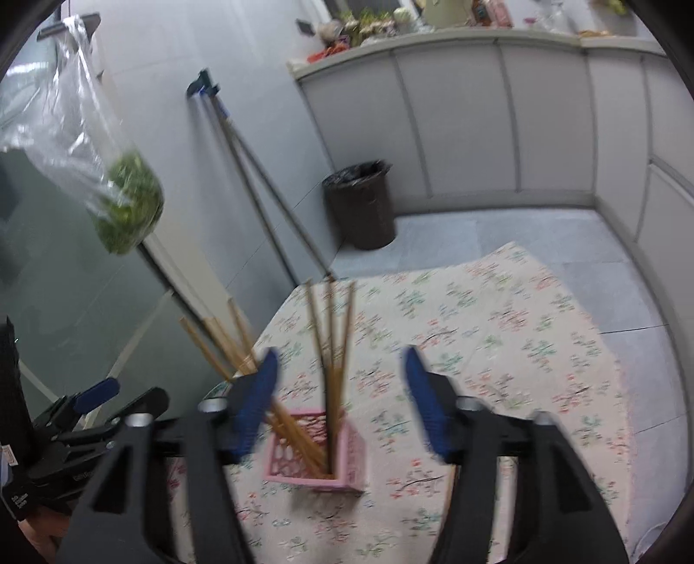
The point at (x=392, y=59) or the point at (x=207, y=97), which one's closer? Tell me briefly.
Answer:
The point at (x=207, y=97), it seems.
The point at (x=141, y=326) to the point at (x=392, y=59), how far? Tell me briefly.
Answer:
It's about 1092 mm.
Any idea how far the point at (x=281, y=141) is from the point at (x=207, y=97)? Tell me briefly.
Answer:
roughly 334 mm
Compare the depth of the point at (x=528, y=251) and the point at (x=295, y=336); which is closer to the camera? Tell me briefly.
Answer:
The point at (x=295, y=336), I think.
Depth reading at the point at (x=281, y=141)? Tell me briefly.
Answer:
Around 798 mm.
